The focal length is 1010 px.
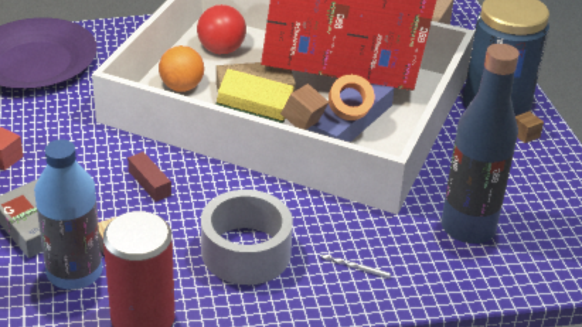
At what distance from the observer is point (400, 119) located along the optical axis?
130.9cm

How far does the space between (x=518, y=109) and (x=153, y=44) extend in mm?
480

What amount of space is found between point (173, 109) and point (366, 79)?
0.24 meters

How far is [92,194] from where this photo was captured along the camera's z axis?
39.54 inches

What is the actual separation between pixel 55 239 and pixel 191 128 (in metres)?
0.27

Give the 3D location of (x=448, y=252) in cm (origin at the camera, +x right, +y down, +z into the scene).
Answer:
(16.8, 9.6, 113.2)

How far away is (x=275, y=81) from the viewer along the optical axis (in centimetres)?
131.0

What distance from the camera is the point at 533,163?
125.8 cm

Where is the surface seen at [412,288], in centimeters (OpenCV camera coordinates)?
(12.5, 12.9, 108.9)

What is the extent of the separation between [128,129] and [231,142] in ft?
0.48

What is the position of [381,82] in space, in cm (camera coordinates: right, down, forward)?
(11.5, -10.3, 131.0)

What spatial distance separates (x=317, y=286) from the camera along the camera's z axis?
3.551 feet

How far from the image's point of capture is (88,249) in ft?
3.39

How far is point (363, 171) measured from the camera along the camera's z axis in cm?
115.7

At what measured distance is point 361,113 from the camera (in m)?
1.24

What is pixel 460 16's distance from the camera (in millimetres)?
1516
